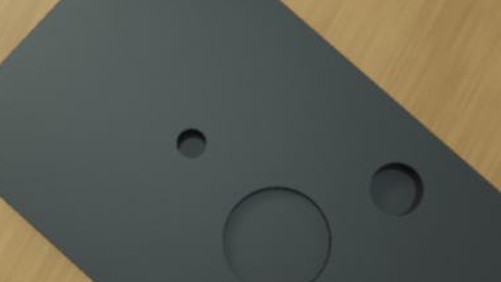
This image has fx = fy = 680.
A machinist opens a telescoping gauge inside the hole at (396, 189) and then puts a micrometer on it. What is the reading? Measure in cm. ~2.0 centimetres
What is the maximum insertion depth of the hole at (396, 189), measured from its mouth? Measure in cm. ~1.0 centimetres
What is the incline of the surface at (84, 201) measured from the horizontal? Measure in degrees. ~0 degrees
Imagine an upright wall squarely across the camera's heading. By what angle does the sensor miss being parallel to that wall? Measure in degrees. ~81 degrees
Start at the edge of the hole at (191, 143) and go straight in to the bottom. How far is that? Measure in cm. ~1.1 centimetres
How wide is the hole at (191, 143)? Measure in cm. ~1.1 centimetres
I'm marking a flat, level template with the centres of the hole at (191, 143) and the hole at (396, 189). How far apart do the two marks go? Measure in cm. ~7.8 centimetres
